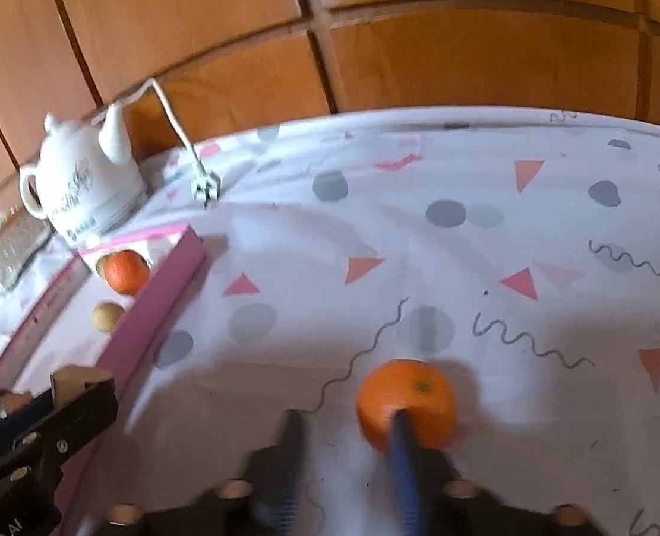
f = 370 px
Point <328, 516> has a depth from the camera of 12.1 centimeters.
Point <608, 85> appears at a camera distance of 29.3 centimeters.
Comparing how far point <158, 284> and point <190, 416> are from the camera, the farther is point <158, 284>.
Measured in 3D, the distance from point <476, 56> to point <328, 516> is 43.4 centimeters.
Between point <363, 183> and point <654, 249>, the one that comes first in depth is point <654, 249>.
